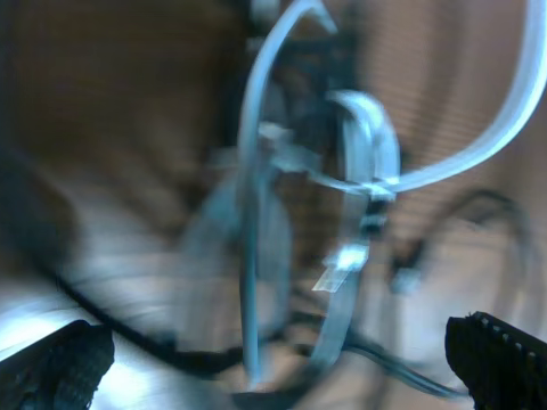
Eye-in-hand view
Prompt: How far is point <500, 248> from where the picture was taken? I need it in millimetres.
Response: Around 292 mm.

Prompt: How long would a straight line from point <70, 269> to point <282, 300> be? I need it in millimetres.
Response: Roughly 89 mm in a straight line.

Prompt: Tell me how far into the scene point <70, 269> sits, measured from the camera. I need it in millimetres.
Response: Point <70, 269> sits about 115 mm away.

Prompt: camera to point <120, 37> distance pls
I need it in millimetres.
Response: Around 112 mm.

